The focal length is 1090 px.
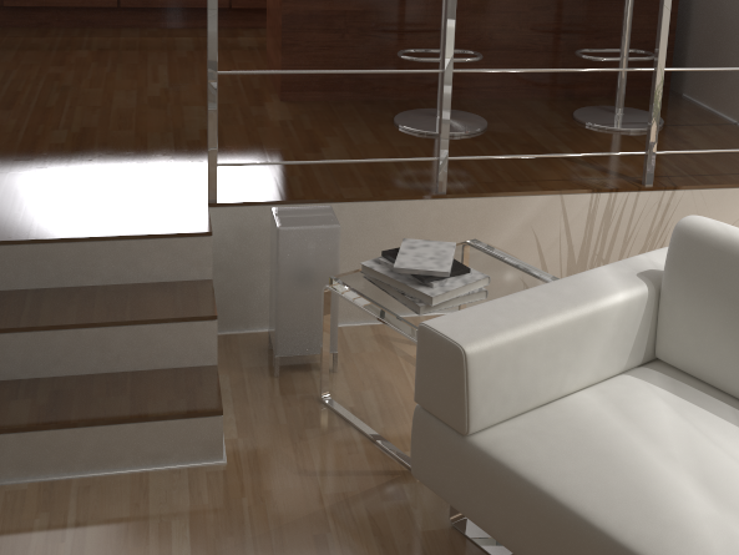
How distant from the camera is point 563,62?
4.89 m

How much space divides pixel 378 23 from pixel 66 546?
2.71m

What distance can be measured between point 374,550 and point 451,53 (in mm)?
1579

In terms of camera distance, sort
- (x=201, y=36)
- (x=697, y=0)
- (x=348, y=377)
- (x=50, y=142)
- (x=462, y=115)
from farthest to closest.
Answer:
(x=201, y=36)
(x=697, y=0)
(x=462, y=115)
(x=50, y=142)
(x=348, y=377)

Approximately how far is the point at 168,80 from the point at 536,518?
331 centimetres

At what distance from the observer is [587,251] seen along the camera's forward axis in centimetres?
383

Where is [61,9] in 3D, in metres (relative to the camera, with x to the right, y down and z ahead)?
(-1.72, -1.49, 6.02)

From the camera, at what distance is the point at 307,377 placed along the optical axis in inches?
135

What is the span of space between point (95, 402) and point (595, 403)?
1.30 m

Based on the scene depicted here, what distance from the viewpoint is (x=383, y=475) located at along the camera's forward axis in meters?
2.96

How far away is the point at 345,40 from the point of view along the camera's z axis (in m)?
4.66

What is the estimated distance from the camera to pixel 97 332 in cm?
306

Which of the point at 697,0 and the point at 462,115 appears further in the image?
the point at 697,0

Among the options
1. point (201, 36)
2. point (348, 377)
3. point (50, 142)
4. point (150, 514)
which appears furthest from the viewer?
point (201, 36)

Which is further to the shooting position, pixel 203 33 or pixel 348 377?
pixel 203 33

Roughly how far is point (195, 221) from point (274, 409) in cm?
61

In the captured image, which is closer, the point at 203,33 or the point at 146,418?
the point at 146,418

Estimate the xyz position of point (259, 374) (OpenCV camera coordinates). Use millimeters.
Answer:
(-331, 287, 3435)

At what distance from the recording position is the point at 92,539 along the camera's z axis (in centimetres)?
270

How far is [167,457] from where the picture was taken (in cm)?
296

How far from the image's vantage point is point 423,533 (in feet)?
9.00

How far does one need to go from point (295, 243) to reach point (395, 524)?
89 centimetres

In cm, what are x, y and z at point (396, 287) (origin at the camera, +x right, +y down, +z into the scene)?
(7, 2, 299)
